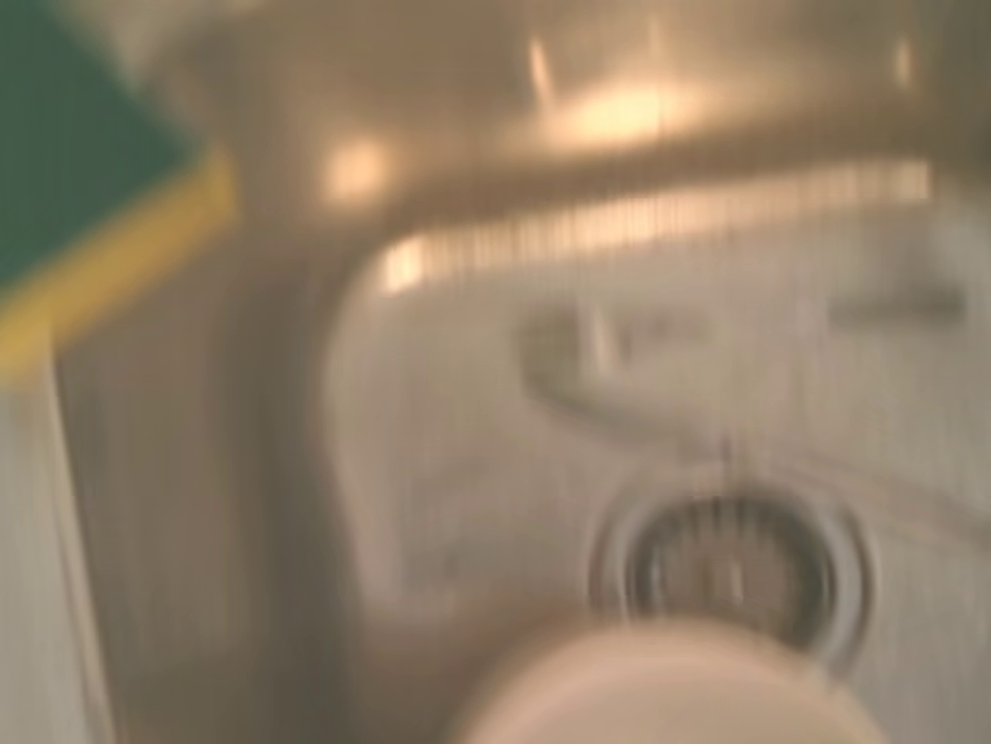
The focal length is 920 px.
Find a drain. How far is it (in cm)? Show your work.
Pixel: (745, 561)
Edge pixels: (635, 541), (835, 582)
Size in pixels = √((835 - 635)² + (582 - 541)²) = 204 px
Actual size ≈ 8.6 cm
Distance = focal length × actual size / size in pixels = 920 × 8.6 / 204 = 38.8 cm
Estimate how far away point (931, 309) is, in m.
0.398
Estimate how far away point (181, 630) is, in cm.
37.1
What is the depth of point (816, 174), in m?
0.396
